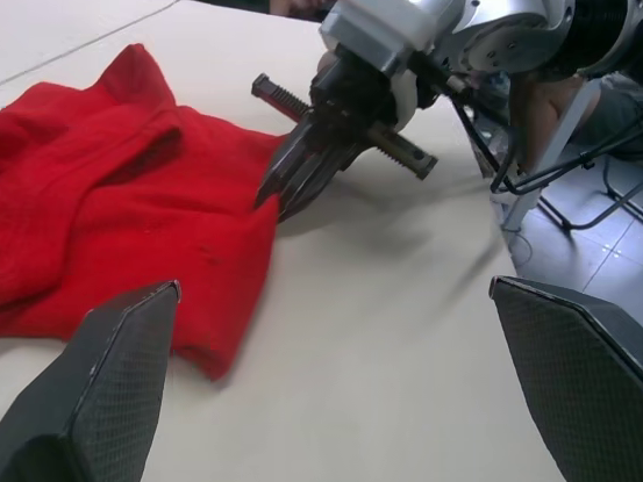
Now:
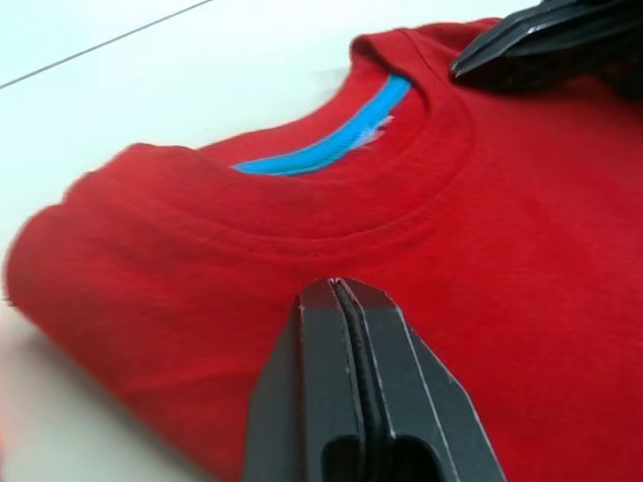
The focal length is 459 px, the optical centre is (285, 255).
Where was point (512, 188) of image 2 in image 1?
[194, 188]
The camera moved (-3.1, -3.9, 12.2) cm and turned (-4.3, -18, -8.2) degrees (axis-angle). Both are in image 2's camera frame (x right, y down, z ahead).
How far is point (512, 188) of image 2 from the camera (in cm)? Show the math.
In image 1: (194, 188)
Lens distortion: small
With the camera's turn undone = (194, 188) rotated by (4.3, 18, 8.2) degrees = (352, 151)
Shift in x = 352 - 512 = -160 px
Pixels from centre = 352 - 285 = 67 px
Depth = (focal length * move right - pixels from centre * move ahead) / shift = (459 * (-3.1) - 67 * 12.2) / (-160) = (-1422.9 - 817.4) / (-160) = -2240.3 / (-160) = 14.0 cm
